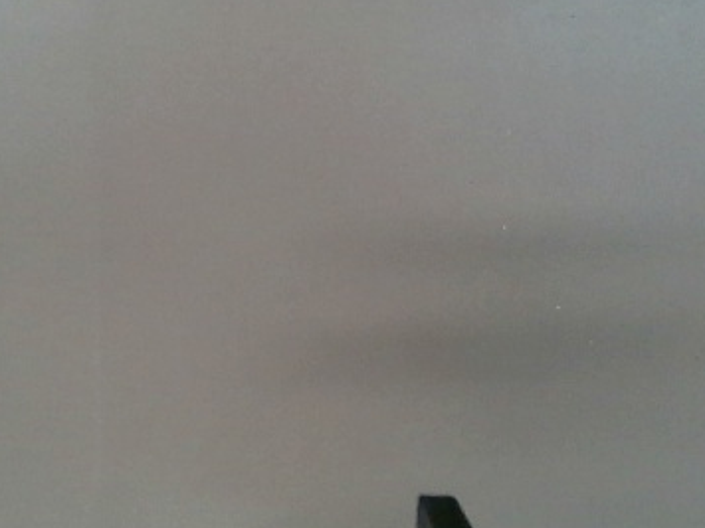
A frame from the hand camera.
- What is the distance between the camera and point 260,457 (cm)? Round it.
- 61 cm
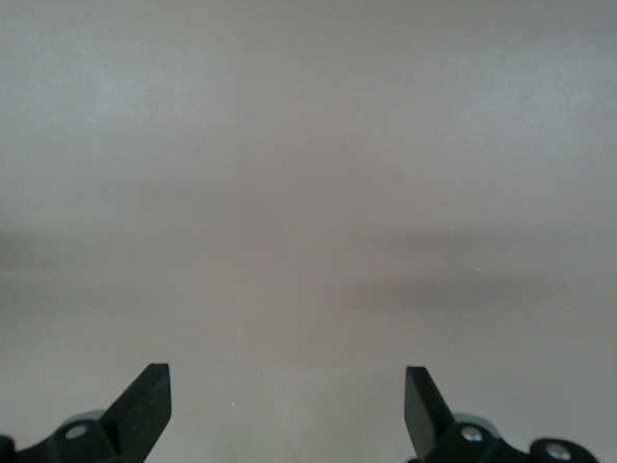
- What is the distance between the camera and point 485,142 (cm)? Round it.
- 55 cm
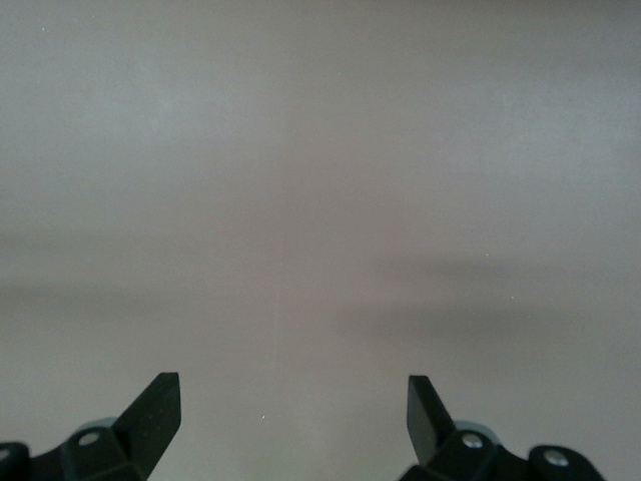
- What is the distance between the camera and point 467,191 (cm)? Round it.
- 55 cm
